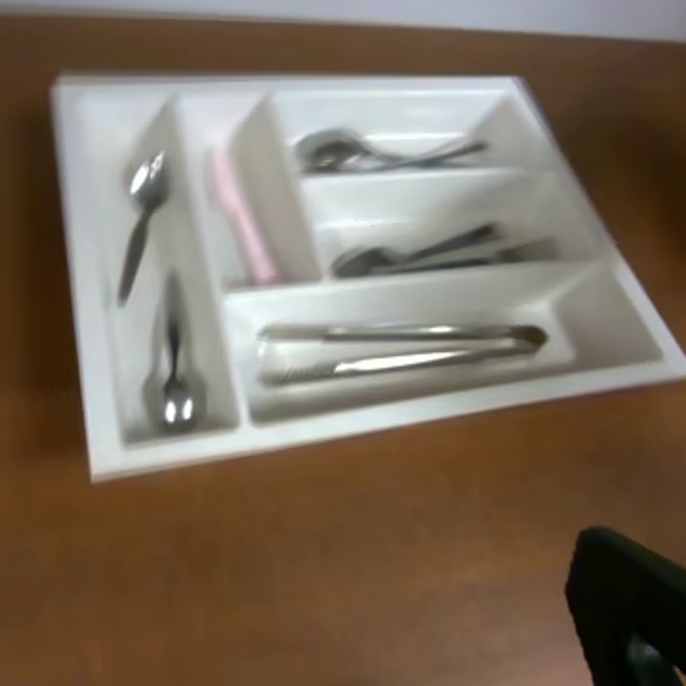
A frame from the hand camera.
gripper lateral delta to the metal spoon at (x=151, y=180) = Left 10.4 cm
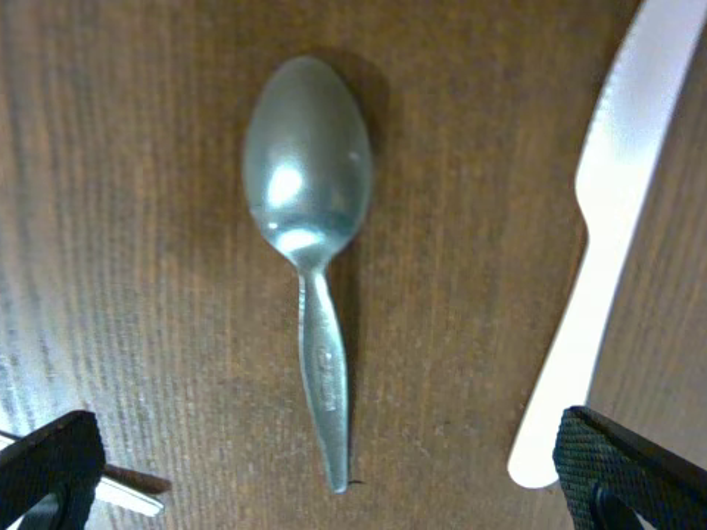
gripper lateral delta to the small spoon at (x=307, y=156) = Left 0.5 cm
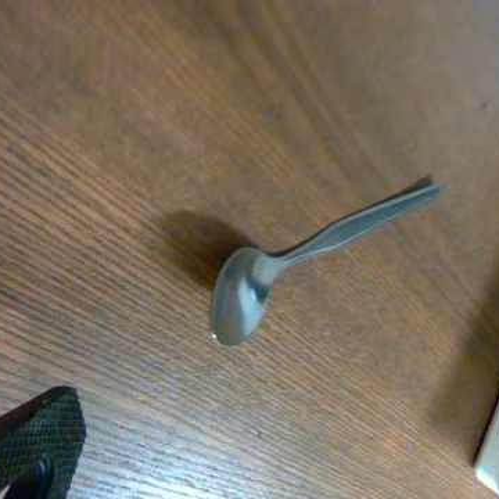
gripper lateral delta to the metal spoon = Left 1.3 cm
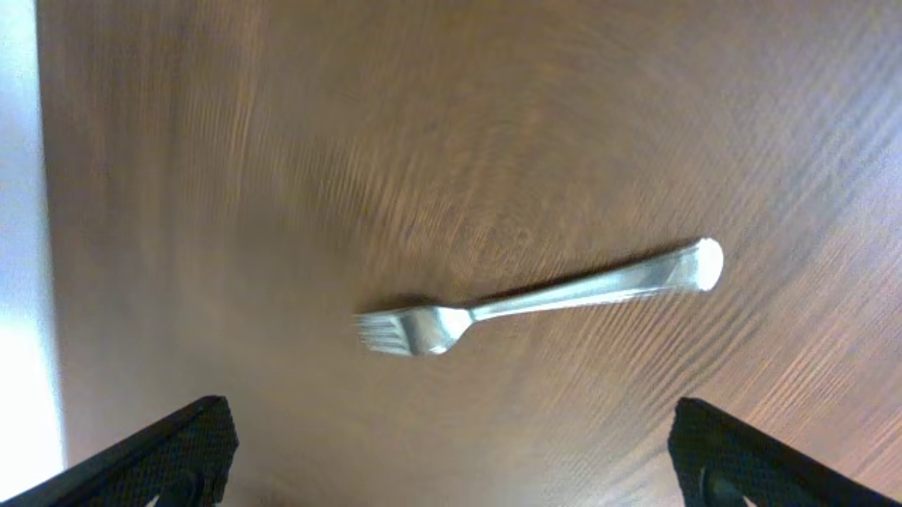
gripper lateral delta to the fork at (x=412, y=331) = Left 2.0 cm
